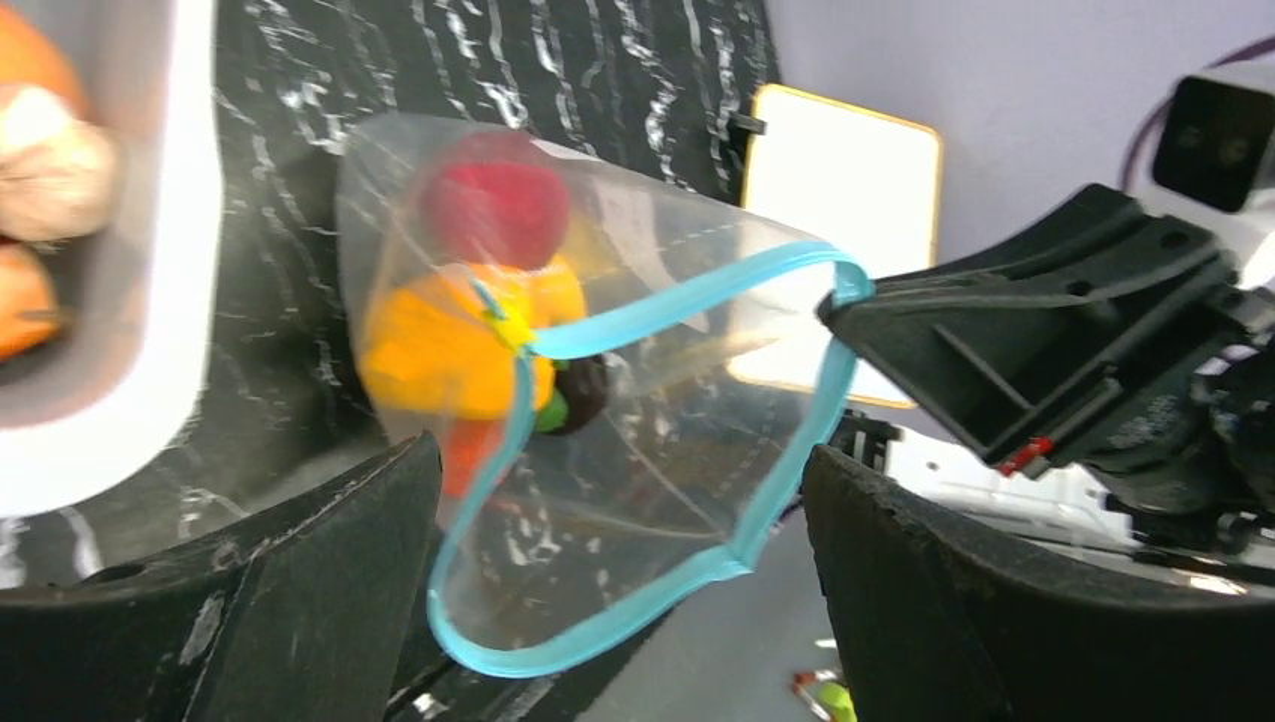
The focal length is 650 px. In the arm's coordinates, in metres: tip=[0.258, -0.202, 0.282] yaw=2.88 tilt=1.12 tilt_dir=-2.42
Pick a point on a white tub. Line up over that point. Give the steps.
White tub: at (99, 399)
Where the gripper would land: (227, 396)
Offset right in the image ~ -0.074 m
Offset up in the image ~ 0.009 m
Image right, in the arm's axes = (cos(yaw), sin(yaw)) = (cos(2.88), sin(2.88)) = (-0.966, 0.259)
Image up, in the arm's axes = (-sin(yaw), cos(yaw)) = (-0.259, -0.966)
Move = offset right * image right + offset up * image up = -0.074 * (-0.966, 0.259) + 0.009 * (-0.259, -0.966) = (0.069, -0.028) m
New position = tip + move = (0.258, -0.202) + (0.069, -0.028) = (0.327, -0.230) m
Distance to move = sqrt(0.069**2 + (-0.028)**2) = 0.074 m
Already lined up (within 0.02 m)? 0.074 >= 0.02, so no
